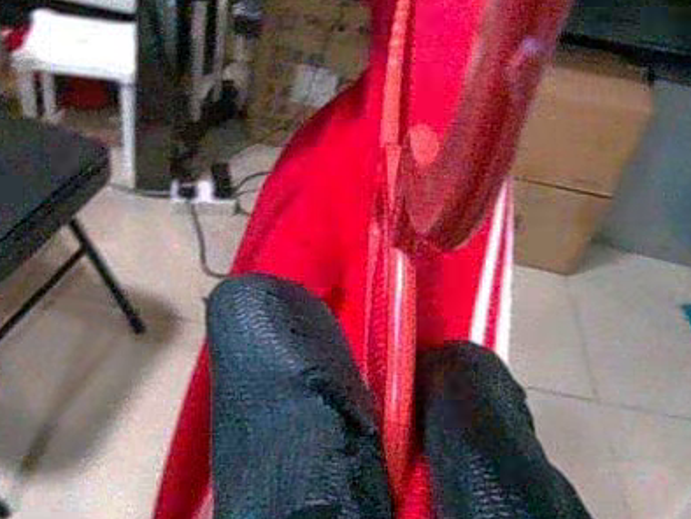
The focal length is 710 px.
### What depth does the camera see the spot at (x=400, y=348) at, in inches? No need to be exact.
Approx. 3 in

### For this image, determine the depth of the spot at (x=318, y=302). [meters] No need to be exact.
Approx. 0.09 m

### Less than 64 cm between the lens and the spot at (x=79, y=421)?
Nope

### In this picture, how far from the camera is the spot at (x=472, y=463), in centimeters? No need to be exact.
Approx. 7 cm

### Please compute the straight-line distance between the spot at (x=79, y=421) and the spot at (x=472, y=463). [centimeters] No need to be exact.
Approx. 118 cm

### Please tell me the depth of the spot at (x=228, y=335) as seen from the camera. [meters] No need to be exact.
Approx. 0.08 m

